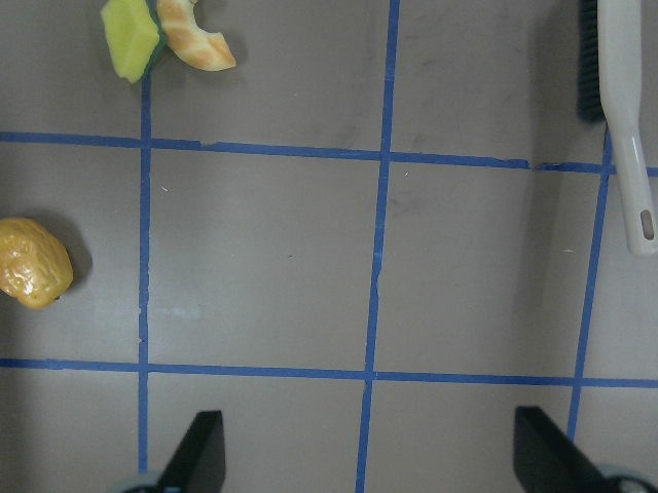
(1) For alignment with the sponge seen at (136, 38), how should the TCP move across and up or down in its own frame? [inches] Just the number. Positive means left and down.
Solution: +7.6, -8.8
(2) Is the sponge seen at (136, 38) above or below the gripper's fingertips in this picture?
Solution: above
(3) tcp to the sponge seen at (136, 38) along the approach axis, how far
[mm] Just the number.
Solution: 302
